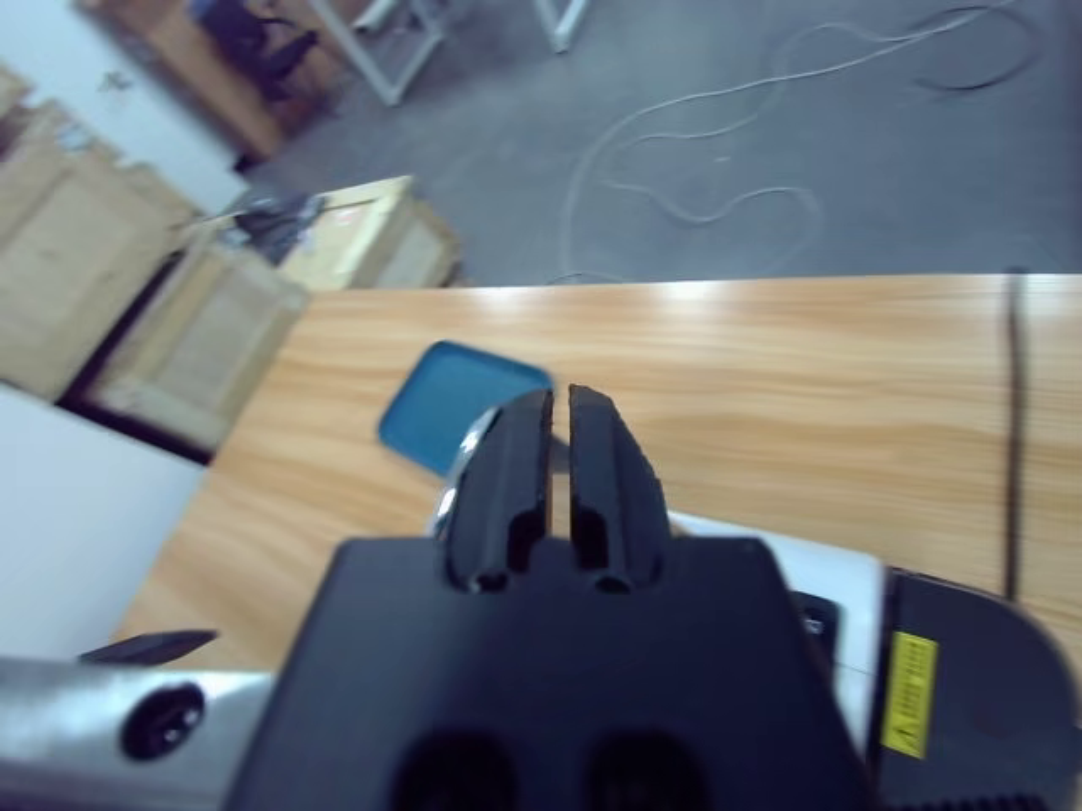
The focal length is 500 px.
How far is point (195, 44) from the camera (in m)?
3.04
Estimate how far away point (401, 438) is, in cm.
65.5
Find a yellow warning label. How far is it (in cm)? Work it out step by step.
Pixel: (910, 685)
Edge pixels: (903, 752), (916, 638)
Size in pixels = √((916 − 903)² + (752 − 638)²) = 115 px
Real size ≈ 4.5 cm
Depth = focal length × real size ÷ size in pixels = 500 × 4.5 ÷ 115 = 19.6 cm
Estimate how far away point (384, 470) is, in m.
0.65
